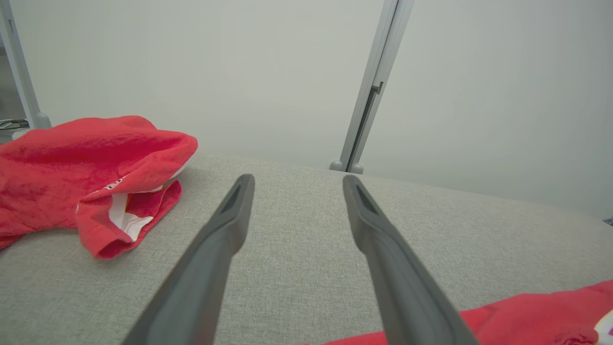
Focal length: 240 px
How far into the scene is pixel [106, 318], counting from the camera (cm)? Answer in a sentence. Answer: Along the camera's viewing axis, pixel [106, 318] is 17.8 centimetres out.
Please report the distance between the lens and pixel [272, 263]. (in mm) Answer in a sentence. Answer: Relative to the camera, pixel [272, 263] sits at a depth of 243 millimetres.
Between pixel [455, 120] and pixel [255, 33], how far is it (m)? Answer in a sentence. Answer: Pixel [455, 120] lies at a distance from pixel [255, 33] of about 0.627 metres.
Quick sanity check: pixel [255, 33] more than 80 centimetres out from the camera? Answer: no
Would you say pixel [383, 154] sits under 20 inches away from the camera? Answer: no
